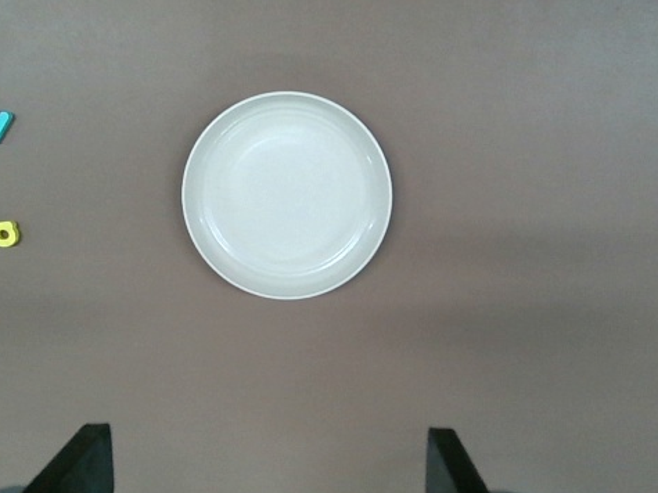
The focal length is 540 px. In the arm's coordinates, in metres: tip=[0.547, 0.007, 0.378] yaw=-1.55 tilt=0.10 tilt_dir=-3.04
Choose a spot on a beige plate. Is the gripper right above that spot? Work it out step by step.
Beige plate: pixel (287, 194)
Where the gripper would land: (291, 224)
Offset right in the image: about -0.004 m
Offset up in the image: about 0.029 m
Image right, in the arm's axes = (cos(yaw), sin(yaw)) = (cos(-1.55), sin(-1.55)) = (0.021, -1.000)
Image up, in the arm's axes = (-sin(yaw), cos(yaw)) = (1.000, 0.021)
Move = offset right * image right + offset up * image up = -0.004 * (0.021, -1.000) + 0.029 * (1.000, 0.021) = (0.029, 0.005) m
Target = tip + move = (0.547, 0.007) + (0.029, 0.005) = (0.576, 0.012) m
Distance to move = sqrt(0.029^2 + 0.005^2) = 0.029 m
Lined up (within 0.02 m)? 0.029 >= 0.02, so no
